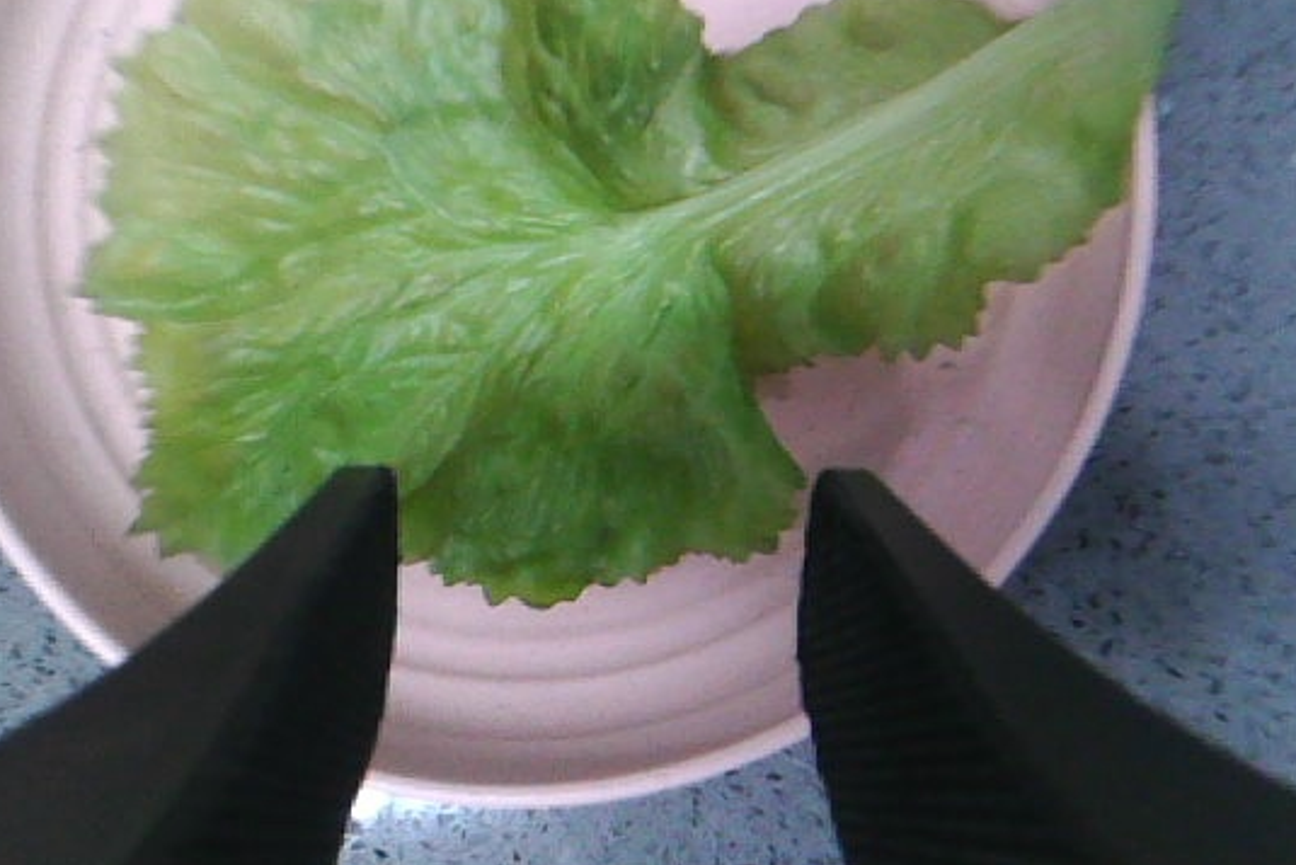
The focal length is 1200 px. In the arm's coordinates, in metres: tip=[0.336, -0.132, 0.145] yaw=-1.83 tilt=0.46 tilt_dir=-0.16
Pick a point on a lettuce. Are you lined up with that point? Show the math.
Lettuce: pixel (459, 224)
Where the gripper would land: (619, 490)
Error right in the image ≈ -0.026 m
Error up in the image ≈ 0.041 m
Image right, in the arm's axes = (cos(yaw), sin(yaw)) = (cos(-1.83), sin(-1.83)) = (-0.256, -0.967)
Image up, in the arm's axes = (-sin(yaw), cos(yaw)) = (0.967, -0.256)
Move = error right × image right + error up × image up = -0.026 × (-0.256, -0.967) + 0.041 × (0.967, -0.256) = (0.046, 0.015) m
New position = tip + move = (0.336, -0.132) + (0.046, 0.015) = (0.382, -0.117) m
Distance to move = √(0.046² + 0.015²) = 0.048 m
Lined up (within 0.02 m)? 0.048 ≥ 0.02, so no
